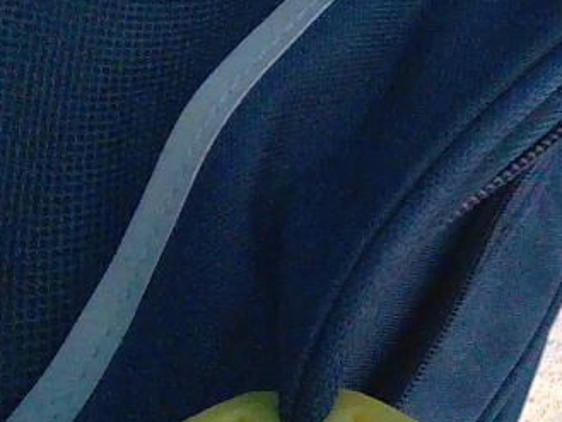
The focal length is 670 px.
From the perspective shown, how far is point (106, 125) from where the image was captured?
14.0 cm

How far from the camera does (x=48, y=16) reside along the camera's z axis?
144 millimetres

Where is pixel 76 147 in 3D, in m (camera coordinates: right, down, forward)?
(-0.042, -0.013, 0.138)

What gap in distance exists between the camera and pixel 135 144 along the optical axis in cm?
14.0

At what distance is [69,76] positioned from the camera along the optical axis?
0.142 metres

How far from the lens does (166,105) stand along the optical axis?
14.3 centimetres

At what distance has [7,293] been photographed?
0.126 metres

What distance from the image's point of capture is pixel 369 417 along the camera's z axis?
0.081 metres

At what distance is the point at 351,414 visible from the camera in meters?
0.082

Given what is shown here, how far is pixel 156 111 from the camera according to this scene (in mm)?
142
